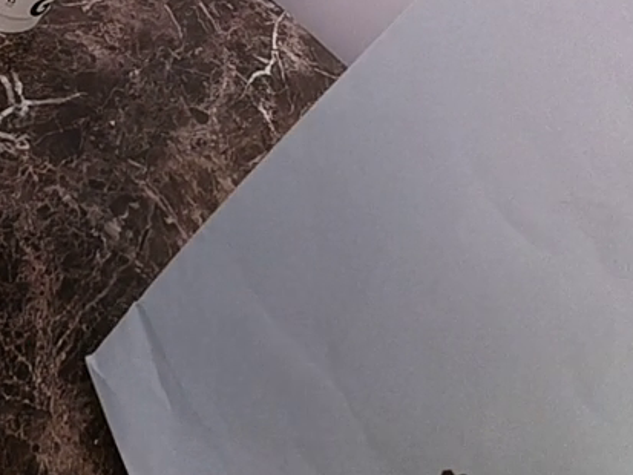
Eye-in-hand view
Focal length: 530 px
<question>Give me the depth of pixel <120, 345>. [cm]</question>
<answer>20.7</answer>
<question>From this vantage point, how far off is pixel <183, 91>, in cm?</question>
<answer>36.7</answer>
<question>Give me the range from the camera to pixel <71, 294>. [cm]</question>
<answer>22.7</answer>
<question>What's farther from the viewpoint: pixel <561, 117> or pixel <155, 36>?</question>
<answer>pixel <155, 36></answer>
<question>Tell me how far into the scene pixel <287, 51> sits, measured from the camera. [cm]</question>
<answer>52.8</answer>
